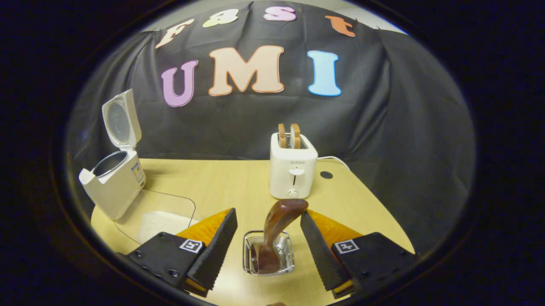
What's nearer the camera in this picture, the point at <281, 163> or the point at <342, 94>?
point at <281, 163>
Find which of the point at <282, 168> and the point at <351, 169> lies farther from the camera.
point at <351, 169>
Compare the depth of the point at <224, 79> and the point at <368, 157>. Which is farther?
point at <368, 157>
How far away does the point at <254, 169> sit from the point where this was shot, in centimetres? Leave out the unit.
54.5
